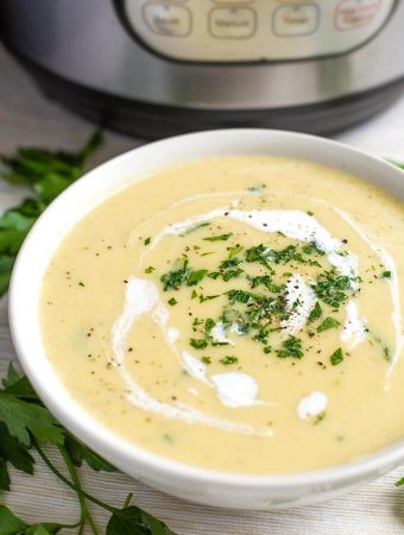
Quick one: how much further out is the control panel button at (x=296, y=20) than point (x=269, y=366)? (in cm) 12.4
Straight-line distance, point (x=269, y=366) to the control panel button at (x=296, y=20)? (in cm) 20.3
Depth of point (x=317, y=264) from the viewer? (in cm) 58.4
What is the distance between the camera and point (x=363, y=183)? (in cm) 63.5
